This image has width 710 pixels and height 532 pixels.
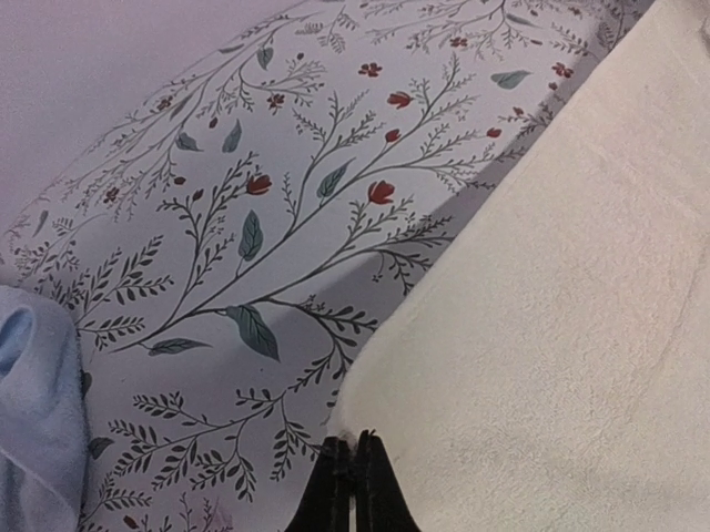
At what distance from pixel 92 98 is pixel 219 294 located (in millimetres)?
223

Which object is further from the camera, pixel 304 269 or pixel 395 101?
pixel 395 101

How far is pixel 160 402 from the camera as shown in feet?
0.58

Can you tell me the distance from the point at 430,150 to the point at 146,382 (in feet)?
0.68

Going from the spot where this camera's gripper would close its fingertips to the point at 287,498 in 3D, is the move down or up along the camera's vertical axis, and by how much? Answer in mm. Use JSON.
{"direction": "down", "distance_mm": 57}

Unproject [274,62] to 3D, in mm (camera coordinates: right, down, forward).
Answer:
(-61, -158, 269)

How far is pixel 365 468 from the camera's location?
0.248 ft

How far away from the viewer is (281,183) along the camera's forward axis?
0.22 m

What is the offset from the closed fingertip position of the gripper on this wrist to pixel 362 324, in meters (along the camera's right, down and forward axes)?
(0.005, -0.022, 0.083)

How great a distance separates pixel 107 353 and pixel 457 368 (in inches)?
7.88

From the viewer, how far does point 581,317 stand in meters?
0.16

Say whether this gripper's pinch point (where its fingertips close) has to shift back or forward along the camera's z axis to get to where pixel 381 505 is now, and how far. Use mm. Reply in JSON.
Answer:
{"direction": "back", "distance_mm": 32}

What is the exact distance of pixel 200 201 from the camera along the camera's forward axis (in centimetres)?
22.4

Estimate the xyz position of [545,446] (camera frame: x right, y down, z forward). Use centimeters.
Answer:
(8.8, 8.4, 14.3)

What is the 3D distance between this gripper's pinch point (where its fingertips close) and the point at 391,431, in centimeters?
7.7

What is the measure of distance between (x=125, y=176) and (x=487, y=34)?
0.30 m

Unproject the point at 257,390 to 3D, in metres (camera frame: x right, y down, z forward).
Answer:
(-0.045, 0.062, 0.171)

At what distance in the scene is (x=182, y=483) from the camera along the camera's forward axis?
15.6 centimetres

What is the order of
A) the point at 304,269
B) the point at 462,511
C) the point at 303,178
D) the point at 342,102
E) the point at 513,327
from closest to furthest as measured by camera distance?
the point at 462,511
the point at 513,327
the point at 304,269
the point at 303,178
the point at 342,102

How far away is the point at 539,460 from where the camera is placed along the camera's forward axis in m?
0.14

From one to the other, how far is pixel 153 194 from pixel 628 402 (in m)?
0.31

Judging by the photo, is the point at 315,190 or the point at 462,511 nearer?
the point at 462,511

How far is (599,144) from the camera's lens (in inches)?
7.61

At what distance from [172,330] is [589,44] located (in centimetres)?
36.5

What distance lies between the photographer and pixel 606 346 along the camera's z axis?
0.15 metres

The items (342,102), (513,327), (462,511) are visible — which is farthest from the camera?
(342,102)

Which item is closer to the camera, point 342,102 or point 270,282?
point 270,282
